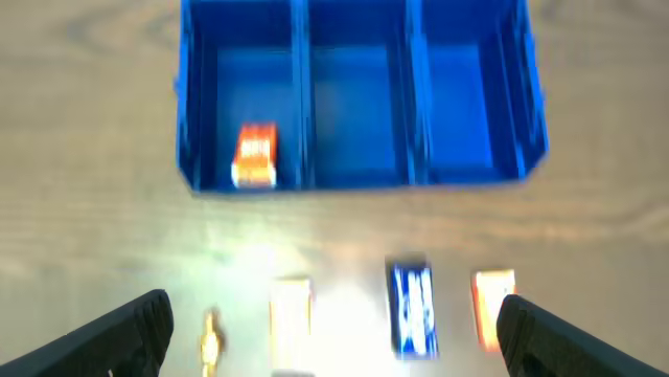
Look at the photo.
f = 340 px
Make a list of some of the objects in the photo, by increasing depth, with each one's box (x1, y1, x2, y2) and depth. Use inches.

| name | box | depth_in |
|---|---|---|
| orange and white box | [231, 123, 277, 187] | 11.0 |
| dark blue box | [387, 262, 438, 359] | 11.7 |
| small gold object | [201, 309, 225, 377] | 12.0 |
| orange and white box | [471, 269, 516, 352] | 12.8 |
| blue plastic bin | [177, 0, 548, 192] | 13.4 |

